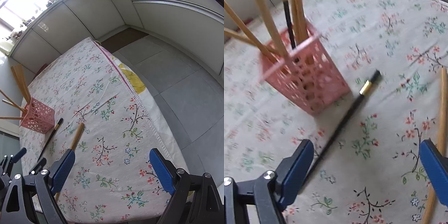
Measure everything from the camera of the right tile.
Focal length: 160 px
Euclidean the pink lattice basket at x=310, y=81–point x=319, y=14: 24.8 centimetres
distance from camera to the pink lattice basket at x=310, y=81: 17.7 centimetres
Euclidean distance point x=327, y=138 to point x=245, y=117: 19.8 centimetres
